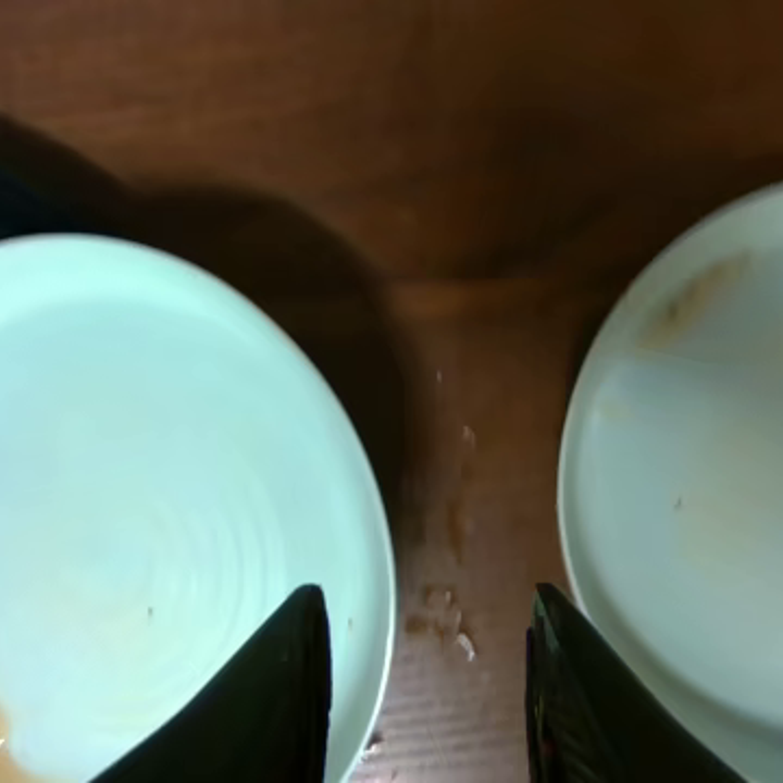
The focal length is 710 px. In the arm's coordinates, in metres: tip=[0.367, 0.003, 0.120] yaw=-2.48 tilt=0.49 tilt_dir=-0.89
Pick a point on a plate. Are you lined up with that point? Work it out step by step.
Plate: at (144, 477)
Where the gripper would land: (425, 524)
Error right in the image ≈ -0.086 m
Error up in the image ≈ 0.015 m
Image right, in the arm's axes = (cos(yaw), sin(yaw)) = (cos(-2.48), sin(-2.48)) = (-0.789, -0.614)
Image up, in the arm's axes = (-sin(yaw), cos(yaw)) = (0.614, -0.789)
Move = error right × image right + error up × image up = -0.086 × (-0.789, -0.614) + 0.015 × (0.614, -0.789) = (0.077, 0.041) m
New position = tip + move = (0.367, 0.003) + (0.077, 0.041) = (0.444, 0.044) m
Distance to move = √(0.077² + 0.041²) = 0.087 m
Lined up (within 0.02 m)? 0.087 ≥ 0.02, so no
